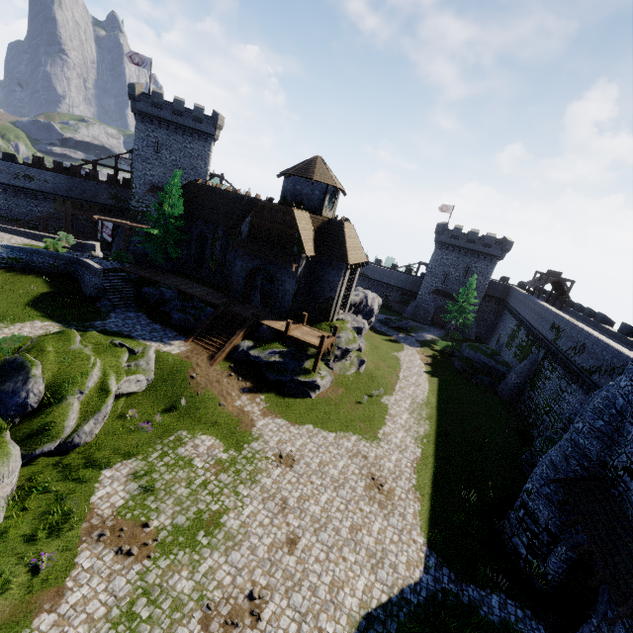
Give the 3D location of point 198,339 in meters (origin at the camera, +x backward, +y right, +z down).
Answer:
(-24.31, -9.08, 1.79)

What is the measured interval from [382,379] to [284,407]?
38.7ft

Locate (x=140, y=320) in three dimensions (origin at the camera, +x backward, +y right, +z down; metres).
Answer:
(-24.89, -13.81, 0.35)

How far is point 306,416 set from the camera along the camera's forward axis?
2198 cm

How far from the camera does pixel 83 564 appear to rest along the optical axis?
433 inches

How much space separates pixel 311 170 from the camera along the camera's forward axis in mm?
28047

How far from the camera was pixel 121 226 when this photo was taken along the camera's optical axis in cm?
4544

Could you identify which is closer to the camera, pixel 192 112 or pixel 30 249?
pixel 30 249

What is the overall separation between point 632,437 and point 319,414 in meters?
16.0

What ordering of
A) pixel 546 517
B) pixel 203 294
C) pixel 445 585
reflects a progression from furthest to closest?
pixel 203 294, pixel 546 517, pixel 445 585

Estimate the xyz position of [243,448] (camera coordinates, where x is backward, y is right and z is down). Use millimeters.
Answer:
(-17828, -4095, 7438)

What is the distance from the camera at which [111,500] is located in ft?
43.5

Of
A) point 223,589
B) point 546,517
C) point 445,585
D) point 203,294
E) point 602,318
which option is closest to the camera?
point 223,589

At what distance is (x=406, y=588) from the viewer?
13.1 metres

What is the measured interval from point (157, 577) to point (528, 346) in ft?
130

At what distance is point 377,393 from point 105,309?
23.3 m

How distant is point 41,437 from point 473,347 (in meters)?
42.0

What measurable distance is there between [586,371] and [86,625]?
29.5 metres

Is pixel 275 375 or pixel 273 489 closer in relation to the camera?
pixel 273 489

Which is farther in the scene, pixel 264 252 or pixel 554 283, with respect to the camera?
pixel 554 283

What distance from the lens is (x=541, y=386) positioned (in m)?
29.6

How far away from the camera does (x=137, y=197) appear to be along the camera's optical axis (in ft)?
148

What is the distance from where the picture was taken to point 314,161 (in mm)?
28859
